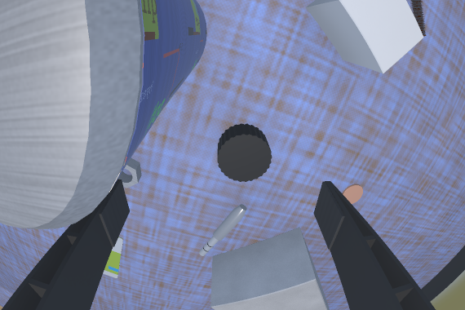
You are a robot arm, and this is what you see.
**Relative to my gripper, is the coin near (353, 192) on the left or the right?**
right

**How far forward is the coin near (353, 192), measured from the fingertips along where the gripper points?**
0.074 meters

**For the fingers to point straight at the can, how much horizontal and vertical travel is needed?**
0.016 meters to the left; 0.053 meters up

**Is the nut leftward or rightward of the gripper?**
left

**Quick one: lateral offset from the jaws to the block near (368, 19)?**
0.063 meters to the right

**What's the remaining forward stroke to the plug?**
0.067 meters

